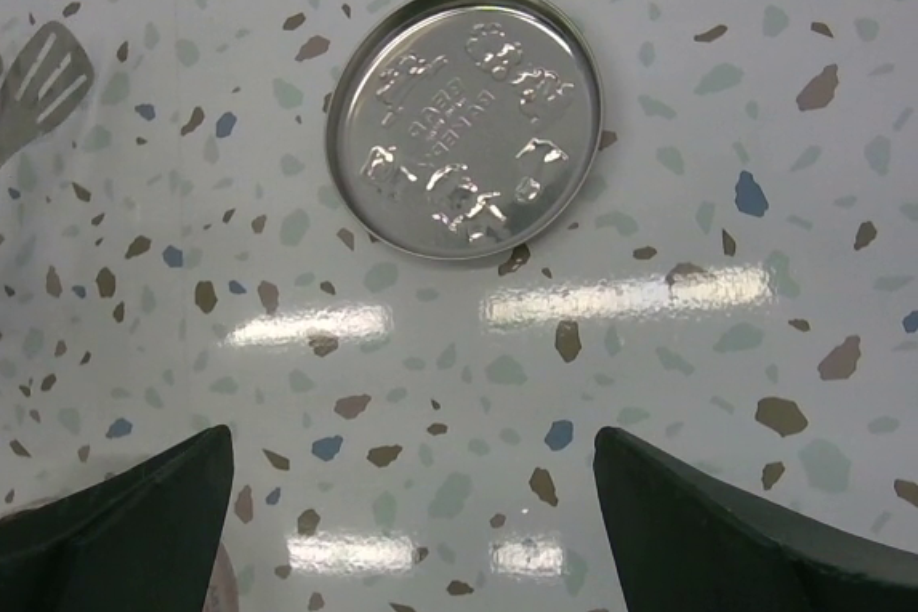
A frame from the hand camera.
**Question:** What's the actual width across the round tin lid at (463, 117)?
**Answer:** 5.4 in

